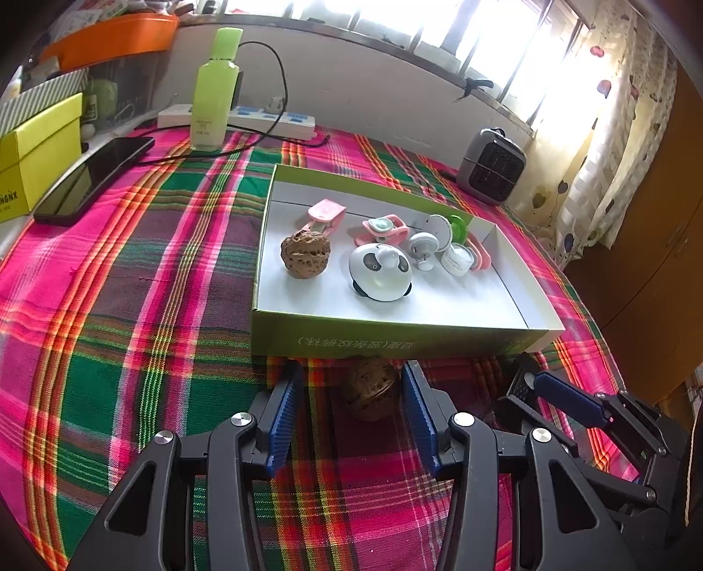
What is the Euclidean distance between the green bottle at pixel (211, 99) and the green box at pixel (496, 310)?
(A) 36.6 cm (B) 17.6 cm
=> A
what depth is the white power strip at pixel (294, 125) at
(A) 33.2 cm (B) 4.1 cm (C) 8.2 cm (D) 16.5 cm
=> A
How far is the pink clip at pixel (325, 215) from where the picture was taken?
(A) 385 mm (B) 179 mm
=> B
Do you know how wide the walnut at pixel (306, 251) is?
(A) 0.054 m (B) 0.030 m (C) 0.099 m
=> B
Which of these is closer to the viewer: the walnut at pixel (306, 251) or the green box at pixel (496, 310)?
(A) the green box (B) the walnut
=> B
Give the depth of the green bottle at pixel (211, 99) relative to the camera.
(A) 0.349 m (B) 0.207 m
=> B
